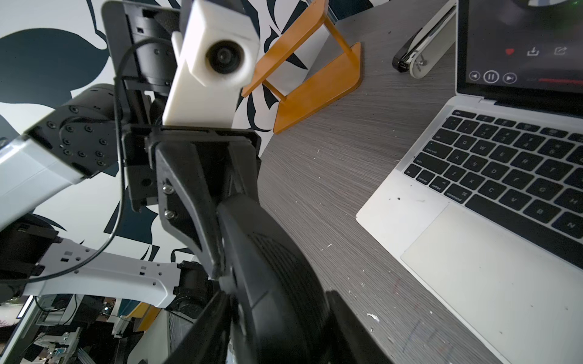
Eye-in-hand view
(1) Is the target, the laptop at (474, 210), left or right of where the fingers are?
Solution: right
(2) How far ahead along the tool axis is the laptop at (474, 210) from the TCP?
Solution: 12.7 cm
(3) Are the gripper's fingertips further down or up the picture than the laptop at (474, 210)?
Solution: down
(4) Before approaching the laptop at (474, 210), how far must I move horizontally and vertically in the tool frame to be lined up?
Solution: 21.2 cm to the right, 3.7 cm down
